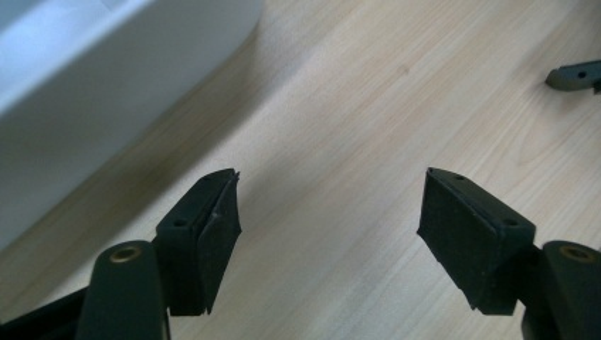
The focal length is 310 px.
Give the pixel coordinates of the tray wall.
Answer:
[87, 85]

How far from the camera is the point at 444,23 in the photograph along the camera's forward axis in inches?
6.35

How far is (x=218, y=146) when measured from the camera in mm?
135

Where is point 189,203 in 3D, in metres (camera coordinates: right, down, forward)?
(-0.028, 0.009, 0.077)

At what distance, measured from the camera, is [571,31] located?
17.9 centimetres

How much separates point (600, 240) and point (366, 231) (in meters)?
0.148

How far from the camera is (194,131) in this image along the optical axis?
0.133 meters

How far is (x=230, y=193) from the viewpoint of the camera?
0.091m

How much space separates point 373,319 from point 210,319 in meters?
0.076

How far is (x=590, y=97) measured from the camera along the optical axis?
7.10 inches

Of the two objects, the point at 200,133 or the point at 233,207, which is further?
the point at 200,133

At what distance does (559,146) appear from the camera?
0.573ft

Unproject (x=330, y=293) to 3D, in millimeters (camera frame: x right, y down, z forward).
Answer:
(15, 58, 143)

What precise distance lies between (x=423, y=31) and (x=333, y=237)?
0.115 meters

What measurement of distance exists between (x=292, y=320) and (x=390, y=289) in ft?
0.163

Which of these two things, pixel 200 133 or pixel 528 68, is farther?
pixel 528 68

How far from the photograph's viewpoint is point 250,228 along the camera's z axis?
5.36 inches

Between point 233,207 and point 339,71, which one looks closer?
point 233,207
